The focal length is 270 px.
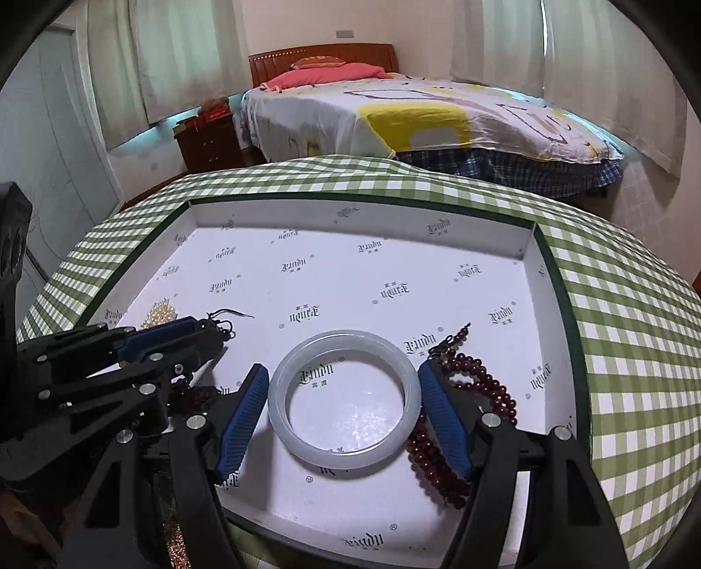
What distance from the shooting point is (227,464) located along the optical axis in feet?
0.204

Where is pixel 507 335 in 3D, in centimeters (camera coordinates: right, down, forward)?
(10.1, 2.1, 14.0)

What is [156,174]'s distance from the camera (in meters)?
1.785

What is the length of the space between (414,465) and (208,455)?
0.088 metres

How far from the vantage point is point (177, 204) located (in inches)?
12.85

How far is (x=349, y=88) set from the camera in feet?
2.173

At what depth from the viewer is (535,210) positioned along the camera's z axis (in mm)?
219

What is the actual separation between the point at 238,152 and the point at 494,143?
1903 mm

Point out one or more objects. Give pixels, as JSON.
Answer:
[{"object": "dark red bead bracelet", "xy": [478, 385]}, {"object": "white jade bangle", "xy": [345, 401]}]

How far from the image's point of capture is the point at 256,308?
0.175m

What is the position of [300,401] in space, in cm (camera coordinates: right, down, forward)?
(-2.1, 5.2, 13.0)

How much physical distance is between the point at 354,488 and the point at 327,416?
0.126ft

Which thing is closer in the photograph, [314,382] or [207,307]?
[314,382]

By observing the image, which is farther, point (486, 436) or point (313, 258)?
point (313, 258)

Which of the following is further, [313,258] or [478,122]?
[478,122]

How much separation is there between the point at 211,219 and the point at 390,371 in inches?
9.26

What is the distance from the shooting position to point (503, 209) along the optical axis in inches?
8.73

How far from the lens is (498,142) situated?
42.5 cm
